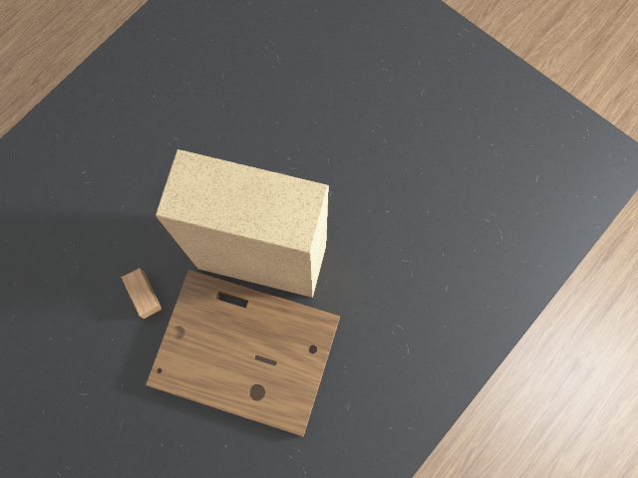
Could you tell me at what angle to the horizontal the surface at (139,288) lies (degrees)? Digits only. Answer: 0
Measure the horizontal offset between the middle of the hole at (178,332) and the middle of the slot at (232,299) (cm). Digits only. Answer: 7.0
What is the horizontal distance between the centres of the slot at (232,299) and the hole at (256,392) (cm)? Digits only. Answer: 10.7
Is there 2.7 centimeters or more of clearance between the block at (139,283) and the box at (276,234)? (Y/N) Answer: Y
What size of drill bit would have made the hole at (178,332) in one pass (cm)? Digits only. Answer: 1.5
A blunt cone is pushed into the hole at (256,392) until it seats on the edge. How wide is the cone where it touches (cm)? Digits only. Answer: 1.8
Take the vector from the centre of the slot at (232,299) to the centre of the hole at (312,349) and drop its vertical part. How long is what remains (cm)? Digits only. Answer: 10.7
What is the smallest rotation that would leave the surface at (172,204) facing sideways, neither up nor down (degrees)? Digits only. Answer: 90
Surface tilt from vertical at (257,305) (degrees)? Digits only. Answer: 90
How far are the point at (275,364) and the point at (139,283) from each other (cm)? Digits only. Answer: 18.0
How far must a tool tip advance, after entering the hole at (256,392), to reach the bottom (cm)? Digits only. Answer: 1.1
